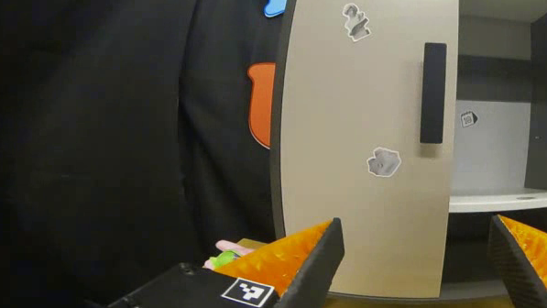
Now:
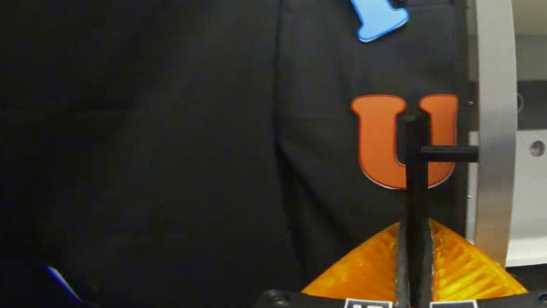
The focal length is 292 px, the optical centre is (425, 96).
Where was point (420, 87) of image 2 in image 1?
hidden
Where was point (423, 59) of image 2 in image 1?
hidden
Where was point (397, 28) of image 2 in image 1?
hidden
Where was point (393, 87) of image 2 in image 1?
hidden
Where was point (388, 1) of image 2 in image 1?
out of view
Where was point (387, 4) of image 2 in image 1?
out of view
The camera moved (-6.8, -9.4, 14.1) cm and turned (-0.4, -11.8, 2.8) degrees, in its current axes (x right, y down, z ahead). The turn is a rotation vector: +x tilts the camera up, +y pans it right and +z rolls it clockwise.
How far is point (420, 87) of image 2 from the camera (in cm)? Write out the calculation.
Same point in image 1: hidden, so can't triangulate
Depth: about 63.2 cm
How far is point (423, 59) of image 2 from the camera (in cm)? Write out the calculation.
Same point in image 1: hidden, so can't triangulate
Depth: about 63.4 cm
